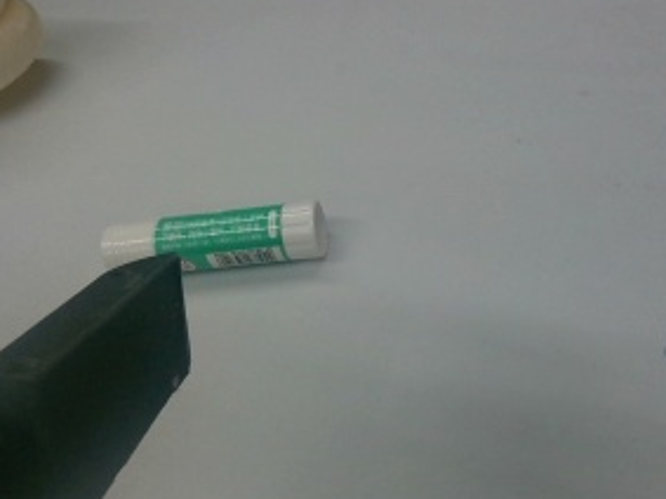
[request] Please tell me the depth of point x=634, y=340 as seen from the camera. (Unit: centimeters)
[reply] 17.7
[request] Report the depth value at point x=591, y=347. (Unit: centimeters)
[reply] 17.9
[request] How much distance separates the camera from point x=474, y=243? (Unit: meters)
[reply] 0.217
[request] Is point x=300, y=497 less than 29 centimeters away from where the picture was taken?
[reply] Yes.
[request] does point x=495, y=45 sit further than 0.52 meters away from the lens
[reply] No.
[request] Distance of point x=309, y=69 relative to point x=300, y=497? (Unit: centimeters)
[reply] 24.8
